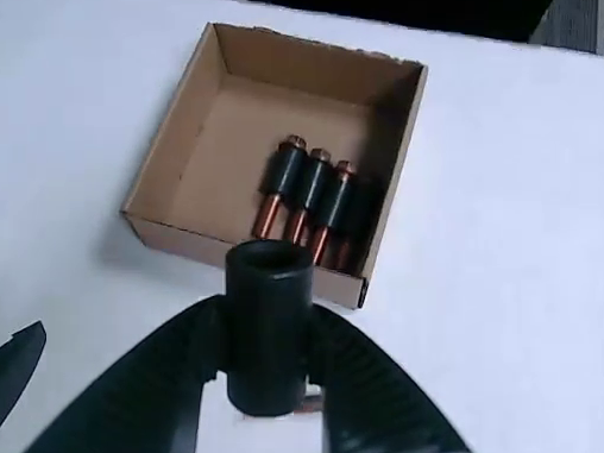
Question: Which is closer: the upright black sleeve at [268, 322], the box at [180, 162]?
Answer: It's the upright black sleeve.

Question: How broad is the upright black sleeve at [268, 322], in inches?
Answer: Close to 0.8 in.

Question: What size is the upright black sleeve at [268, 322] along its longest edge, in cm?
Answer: Around 4.4 cm long.

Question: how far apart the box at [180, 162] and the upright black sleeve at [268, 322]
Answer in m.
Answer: Around 0.262 m.

